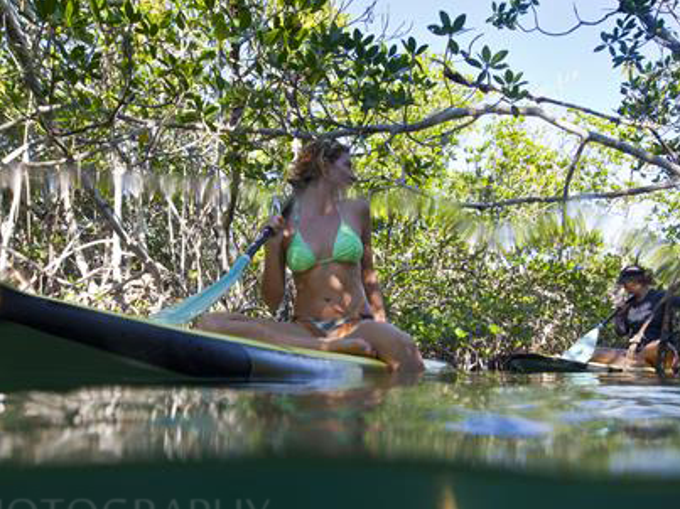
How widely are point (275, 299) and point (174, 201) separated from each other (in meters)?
3.11

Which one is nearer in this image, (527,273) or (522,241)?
(522,241)

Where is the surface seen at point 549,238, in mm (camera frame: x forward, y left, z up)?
(7300, -2288, 164)

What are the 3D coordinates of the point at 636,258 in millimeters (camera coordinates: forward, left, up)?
(7175, -3189, -57)

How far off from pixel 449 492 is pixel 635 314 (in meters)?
6.12

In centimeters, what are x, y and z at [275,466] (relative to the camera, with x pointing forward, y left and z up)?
(164, 16, -54)

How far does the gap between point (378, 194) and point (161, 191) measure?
88.9 inches

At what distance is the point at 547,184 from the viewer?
1218 centimetres

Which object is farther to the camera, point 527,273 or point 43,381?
point 527,273

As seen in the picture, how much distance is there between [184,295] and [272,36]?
3.03 meters

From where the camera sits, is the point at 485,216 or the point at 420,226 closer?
the point at 485,216

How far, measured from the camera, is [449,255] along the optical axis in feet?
33.4

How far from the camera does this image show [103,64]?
6.06 meters

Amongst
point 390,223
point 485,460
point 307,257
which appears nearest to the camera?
point 485,460

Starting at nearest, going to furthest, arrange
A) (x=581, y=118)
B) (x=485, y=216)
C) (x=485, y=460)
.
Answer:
(x=485, y=460)
(x=485, y=216)
(x=581, y=118)

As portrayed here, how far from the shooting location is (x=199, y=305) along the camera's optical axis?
12.7ft

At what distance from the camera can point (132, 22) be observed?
185 inches

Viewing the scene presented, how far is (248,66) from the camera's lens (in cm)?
576

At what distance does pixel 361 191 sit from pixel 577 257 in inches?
201

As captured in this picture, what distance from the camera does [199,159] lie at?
6727mm

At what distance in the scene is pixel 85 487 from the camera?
1707 mm

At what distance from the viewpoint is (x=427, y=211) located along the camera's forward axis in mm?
6892

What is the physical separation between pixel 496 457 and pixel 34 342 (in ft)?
6.44
